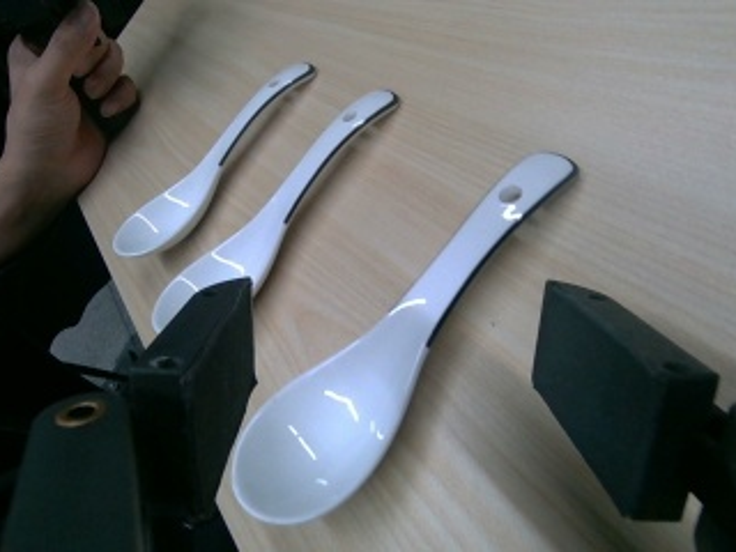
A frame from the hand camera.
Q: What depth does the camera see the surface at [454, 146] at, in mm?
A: about 179 mm
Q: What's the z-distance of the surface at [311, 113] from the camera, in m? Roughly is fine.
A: about 0.24 m
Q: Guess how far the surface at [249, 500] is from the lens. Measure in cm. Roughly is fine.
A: about 14 cm
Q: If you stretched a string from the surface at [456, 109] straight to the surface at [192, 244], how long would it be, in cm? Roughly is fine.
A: about 15 cm
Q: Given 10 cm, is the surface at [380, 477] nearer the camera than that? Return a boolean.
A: false
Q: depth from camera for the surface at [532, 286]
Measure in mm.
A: about 142 mm
